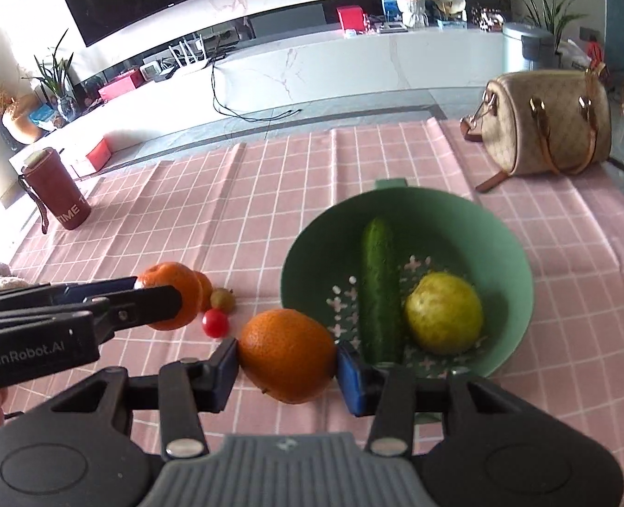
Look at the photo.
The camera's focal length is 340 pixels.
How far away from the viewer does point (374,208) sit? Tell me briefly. The camera sees point (374,208) at a depth of 31.4 cm.
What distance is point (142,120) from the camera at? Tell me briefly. In this image, the depth of point (142,120) is roughly 165.4 cm.
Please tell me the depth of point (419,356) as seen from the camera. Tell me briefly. The z-distance from the camera to point (419,356) is 27.7 cm.
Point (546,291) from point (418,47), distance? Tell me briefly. The distance of point (546,291) from point (418,47) is about 150.1 cm.
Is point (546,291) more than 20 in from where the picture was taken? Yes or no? no
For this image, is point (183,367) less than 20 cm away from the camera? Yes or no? yes
